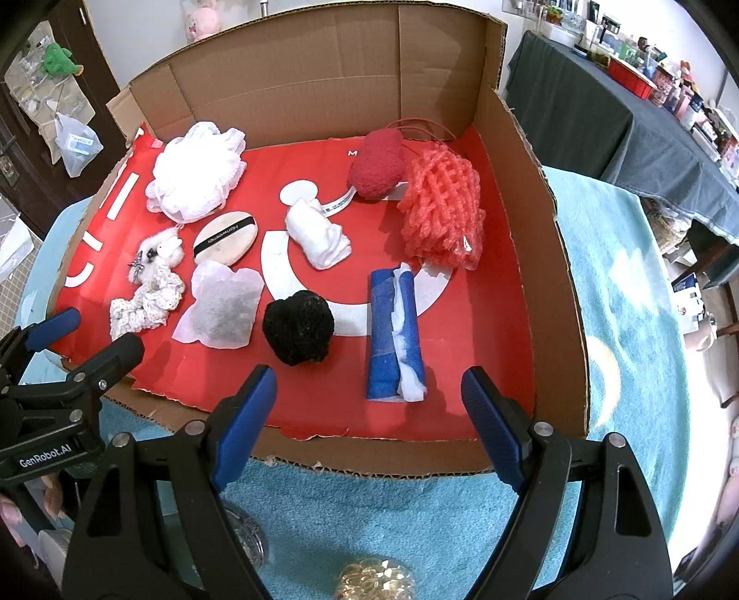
Weighing the black pom-pom at 299,323 against the red sponge at 378,167 for camera distance, the nearer is the black pom-pom.
End to end, the blue roll at 396,378 spans about 7 cm.
Judging by eye, the blue roll at 396,378 is 14 cm from the camera.
